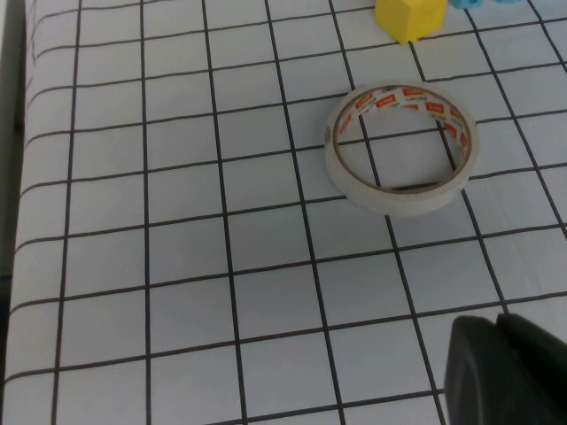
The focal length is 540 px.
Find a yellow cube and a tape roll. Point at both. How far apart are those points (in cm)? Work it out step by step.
Yellow cube: at (408, 19), depth ~ 42.1 cm
Tape roll: at (420, 96), depth ~ 39.4 cm
Offset in the image plane ~ 6.6 cm
Depth offset = 42.1 - 39.4 = 2.7 cm
Total distance = sqrt(offset in the image plane**2 + depth offset**2) = sqrt(6.6**2 + 2.7**2) = 7.1 cm
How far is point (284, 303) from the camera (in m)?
0.329
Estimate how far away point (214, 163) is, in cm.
38.6
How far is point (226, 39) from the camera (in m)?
0.453
